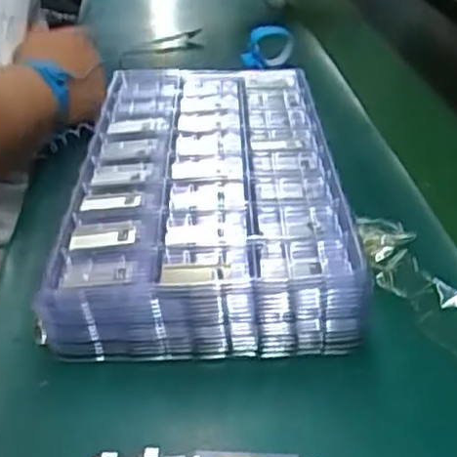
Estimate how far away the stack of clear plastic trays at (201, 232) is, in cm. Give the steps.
Edges: (40, 283), (370, 281)
Real span: about 27.8 cm
Apparent span = sqrt((370 - 40)^2 + (283 - 281)^2) = 330 px
Focal length: about 680 px
Distance = focal length * real span / apparent span = 680 * 27.8 / 330 = 57.3 cm
